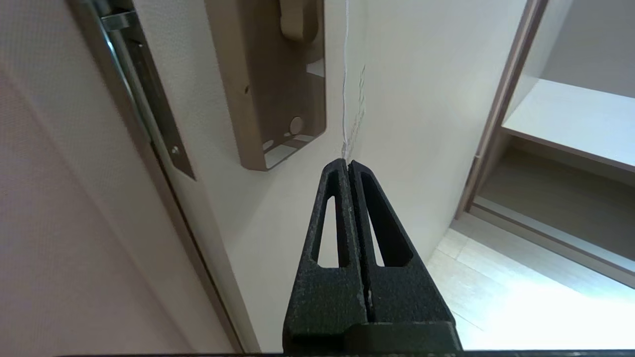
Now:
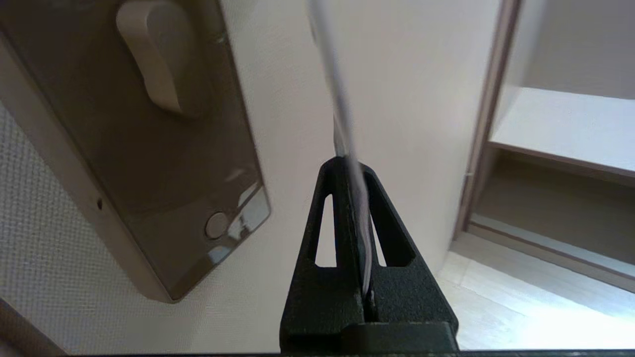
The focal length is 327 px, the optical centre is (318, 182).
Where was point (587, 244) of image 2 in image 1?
[579, 233]
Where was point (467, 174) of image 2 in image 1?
[476, 157]
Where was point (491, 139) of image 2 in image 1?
[503, 124]
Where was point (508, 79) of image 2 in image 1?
[526, 69]
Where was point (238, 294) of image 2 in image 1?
[292, 196]
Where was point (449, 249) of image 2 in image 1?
[450, 226]
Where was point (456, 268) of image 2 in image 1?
[454, 244]
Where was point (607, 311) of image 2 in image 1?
[588, 294]
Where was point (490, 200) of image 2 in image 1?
[494, 185]
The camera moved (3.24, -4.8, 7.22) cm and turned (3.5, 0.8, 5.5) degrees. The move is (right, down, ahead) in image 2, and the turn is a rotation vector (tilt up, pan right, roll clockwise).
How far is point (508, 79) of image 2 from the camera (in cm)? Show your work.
In image 1: (526, 69)
Lens distortion: small
Corrected for the turn = (526, 69) rotated by (-3.5, -0.8, -5.5) degrees = (505, 73)
Shift in y = 73 - 79 = -6 px, too small to triangulate
Estimated depth ≈ 94.0 cm
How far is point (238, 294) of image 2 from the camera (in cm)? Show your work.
In image 1: (292, 196)
Lens distortion: small
Corrected for the turn = (292, 196) rotated by (-3.5, -0.8, -5.5) degrees = (290, 219)
Shift in y = 219 - 294 = -75 px
Pixels from centre = 219 - 182 = 37 px
Depth = (focal length × move down - pixels from centre × move ahead) / shift = (327 × (-4.8) - 37 × 7.22) / (-75) = (-1569.6 - 267.14) / (-75) = -1836.74 / (-75) = 24.5 cm
